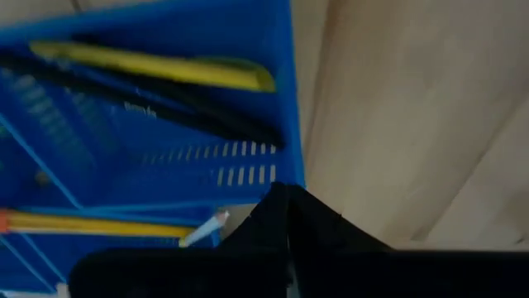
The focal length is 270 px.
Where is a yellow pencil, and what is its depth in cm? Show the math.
Position in the image: (157, 68)
Edge pixels: (32, 51), (273, 78)
Size in the image = sqrt((273 - 32)**2 + (78 - 51)**2) = 243 px
True size ~ 13.3 cm
Depth = focal length * true size / size in the image = 270 * 13.3 / 243 = 14.8 cm
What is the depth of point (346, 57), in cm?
16.6
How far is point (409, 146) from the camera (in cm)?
20.7
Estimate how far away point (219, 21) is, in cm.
15.4
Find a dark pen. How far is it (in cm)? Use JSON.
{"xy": [165, 103], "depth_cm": 17.7}
